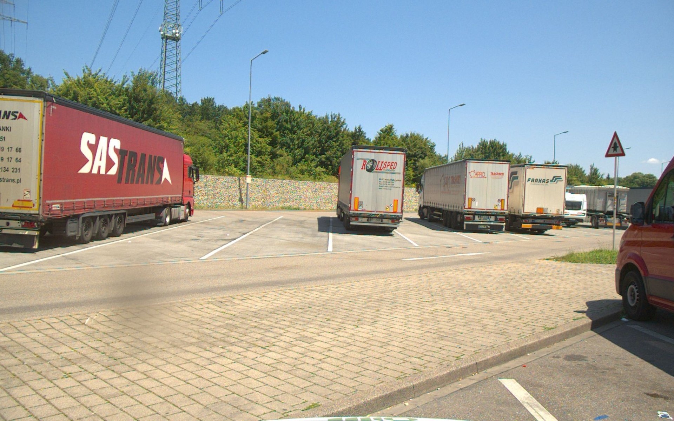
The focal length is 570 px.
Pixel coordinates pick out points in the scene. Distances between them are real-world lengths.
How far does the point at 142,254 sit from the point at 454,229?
2207 cm

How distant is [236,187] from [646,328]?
42.7 metres

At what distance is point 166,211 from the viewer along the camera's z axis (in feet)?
83.6

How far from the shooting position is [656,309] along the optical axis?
25.8 feet

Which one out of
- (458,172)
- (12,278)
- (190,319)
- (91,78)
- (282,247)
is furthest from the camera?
(91,78)

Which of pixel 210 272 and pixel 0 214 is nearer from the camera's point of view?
pixel 210 272

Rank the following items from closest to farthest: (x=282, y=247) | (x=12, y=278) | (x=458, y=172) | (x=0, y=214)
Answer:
(x=12, y=278), (x=0, y=214), (x=282, y=247), (x=458, y=172)

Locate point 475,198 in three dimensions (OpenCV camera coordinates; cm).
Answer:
(755, -46, 3215)

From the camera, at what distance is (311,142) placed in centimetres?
5769

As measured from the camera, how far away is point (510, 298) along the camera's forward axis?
350 inches

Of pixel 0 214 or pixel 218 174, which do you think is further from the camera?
pixel 218 174

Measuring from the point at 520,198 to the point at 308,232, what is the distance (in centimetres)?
1390

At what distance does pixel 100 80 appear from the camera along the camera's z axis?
4351cm

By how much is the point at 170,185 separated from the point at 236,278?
15.8 metres

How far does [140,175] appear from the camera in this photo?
2196 cm

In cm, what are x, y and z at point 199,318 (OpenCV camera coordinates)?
(-172, 127, 681)

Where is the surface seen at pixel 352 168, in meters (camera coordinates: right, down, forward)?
(0.49, -1.73, 26.68)

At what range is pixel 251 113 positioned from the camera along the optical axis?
5481 cm

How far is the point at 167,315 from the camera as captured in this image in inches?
271

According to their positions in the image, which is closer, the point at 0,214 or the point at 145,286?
the point at 145,286

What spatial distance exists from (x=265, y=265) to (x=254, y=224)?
16.2 metres

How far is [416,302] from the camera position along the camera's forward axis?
8223 millimetres

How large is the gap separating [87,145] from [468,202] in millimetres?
21200
